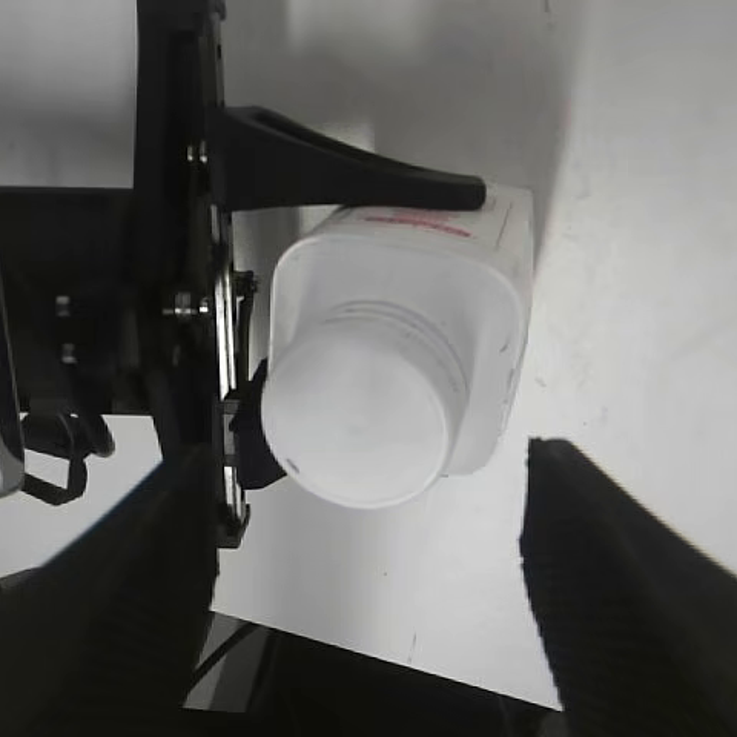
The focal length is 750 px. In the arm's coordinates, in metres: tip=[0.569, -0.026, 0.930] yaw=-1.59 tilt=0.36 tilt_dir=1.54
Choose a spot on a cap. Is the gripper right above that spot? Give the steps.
Cap: pixel (356, 419)
Going straight down, the gripper lands at: (424, 408)
Offset right in the image ≈ -0.014 m
Offset up in the image ≈ -0.003 m
Image right, in the arm's axes = (cos(yaw), sin(yaw)) = (cos(-1.59), sin(-1.59)) = (-0.019, -1.000)
Image up, in the arm's axes = (-sin(yaw), cos(yaw)) = (1.000, -0.019)
Move = offset right * image right + offset up * image up = -0.014 * (-0.019, -1.000) + (-0.003) * (1.000, -0.019) = (-0.003, 0.014) m
Target = tip + move = (0.569, -0.026) + (-0.003, 0.014) = (0.566, -0.012) m
Distance to move = sqrt((-0.003)^2 + 0.014^2) = 0.014 m
Lined up (within 0.02 m)? 0.014 < 0.02, so yes
